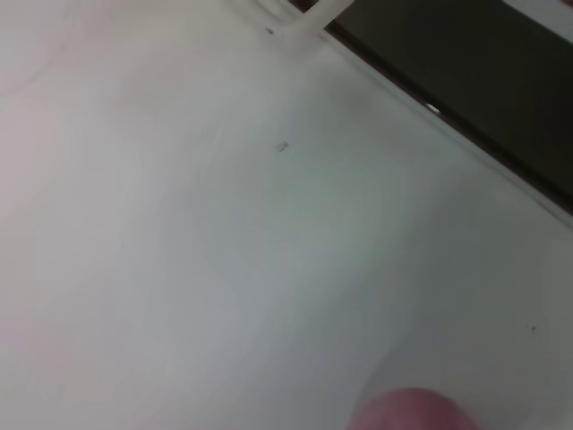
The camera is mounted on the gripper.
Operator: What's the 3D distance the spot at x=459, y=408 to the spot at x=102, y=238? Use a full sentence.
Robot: The straight-line distance between the spot at x=459, y=408 and the spot at x=102, y=238 is 17.1 cm.
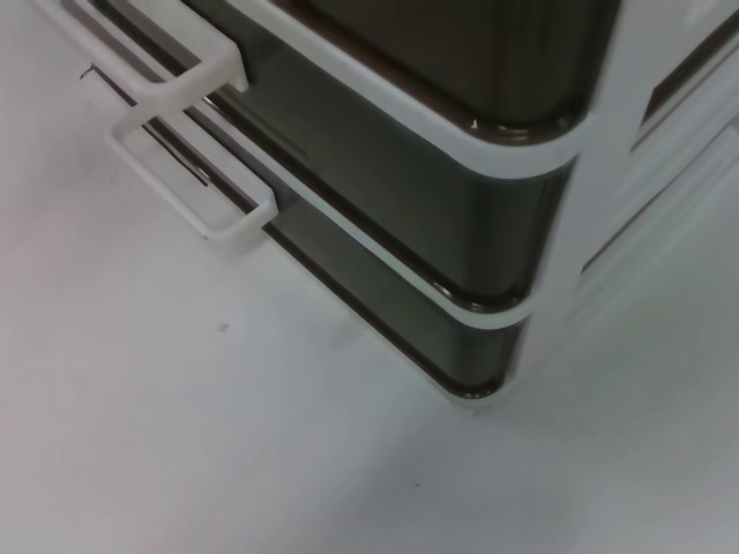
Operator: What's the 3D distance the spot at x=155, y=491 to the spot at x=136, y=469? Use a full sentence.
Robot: The straight-line distance between the spot at x=155, y=491 and the spot at x=136, y=469 is 1.4 cm.
